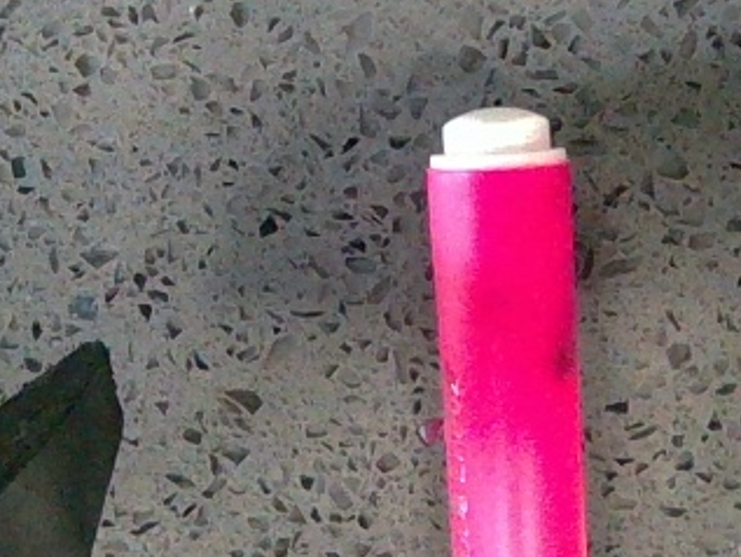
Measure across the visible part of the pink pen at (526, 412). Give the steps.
Real size ≈ 1.4 cm
Opposite edges: (447, 416), (580, 410)
Apparent size = √((580 - 447)² + (416 - 410)²) = 133 px
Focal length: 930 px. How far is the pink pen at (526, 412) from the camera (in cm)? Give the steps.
Distance = focal length × real size / apparent size = 930 × 1.4 / 133 = 9.8 cm
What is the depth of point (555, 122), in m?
0.107
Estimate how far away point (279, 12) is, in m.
0.112
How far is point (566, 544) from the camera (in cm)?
9.8
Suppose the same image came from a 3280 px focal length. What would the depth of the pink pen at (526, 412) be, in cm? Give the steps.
Distance = focal length × real size / apparent size = 3280 × 1.4 / 133 = 34.5 cm
